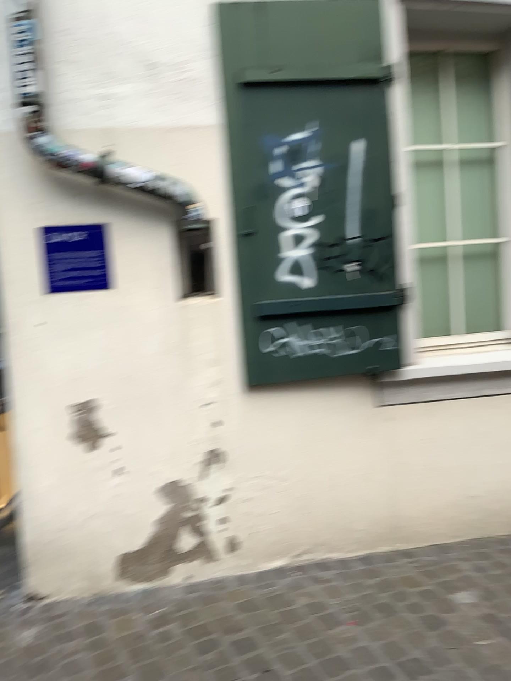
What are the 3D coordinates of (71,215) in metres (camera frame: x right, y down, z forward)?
(-0.77, -0.50, 2.39)

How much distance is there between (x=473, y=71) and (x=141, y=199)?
1.92 m

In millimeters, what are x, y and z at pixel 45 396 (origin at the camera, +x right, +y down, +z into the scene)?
(-894, 271, 2432)

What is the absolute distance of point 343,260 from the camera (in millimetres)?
2549

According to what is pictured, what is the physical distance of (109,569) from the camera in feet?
8.18

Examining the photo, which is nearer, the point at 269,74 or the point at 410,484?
the point at 269,74

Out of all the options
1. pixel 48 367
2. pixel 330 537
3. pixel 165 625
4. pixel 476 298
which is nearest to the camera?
pixel 165 625

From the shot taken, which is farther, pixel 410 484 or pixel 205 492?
pixel 410 484

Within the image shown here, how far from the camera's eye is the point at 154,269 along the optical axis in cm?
247

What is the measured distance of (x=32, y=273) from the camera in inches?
94.1

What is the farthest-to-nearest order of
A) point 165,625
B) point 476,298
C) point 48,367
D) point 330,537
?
point 476,298 → point 330,537 → point 48,367 → point 165,625

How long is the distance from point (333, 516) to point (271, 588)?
1.47 feet

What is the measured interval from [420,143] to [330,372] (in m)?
1.36

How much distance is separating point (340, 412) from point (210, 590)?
38.2 inches

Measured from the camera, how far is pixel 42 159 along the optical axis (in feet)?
7.75

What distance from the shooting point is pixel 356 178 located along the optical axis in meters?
2.54

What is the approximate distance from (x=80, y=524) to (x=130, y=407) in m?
0.55

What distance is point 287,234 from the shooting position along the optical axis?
252cm

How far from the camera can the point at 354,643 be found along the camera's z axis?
2035 millimetres

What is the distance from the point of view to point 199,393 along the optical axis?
8.30 feet

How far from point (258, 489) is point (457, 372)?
1101 millimetres

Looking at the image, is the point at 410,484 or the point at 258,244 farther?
the point at 410,484

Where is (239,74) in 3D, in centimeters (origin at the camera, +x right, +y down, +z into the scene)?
(-6, -111, 244)
